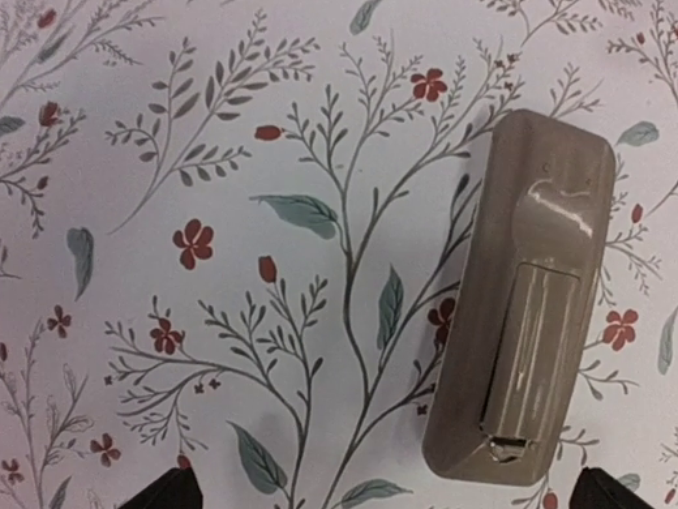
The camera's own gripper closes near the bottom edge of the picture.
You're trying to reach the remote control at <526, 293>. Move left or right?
right
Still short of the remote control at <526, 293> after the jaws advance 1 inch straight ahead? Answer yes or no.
yes
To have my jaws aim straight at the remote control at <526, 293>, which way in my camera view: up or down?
up
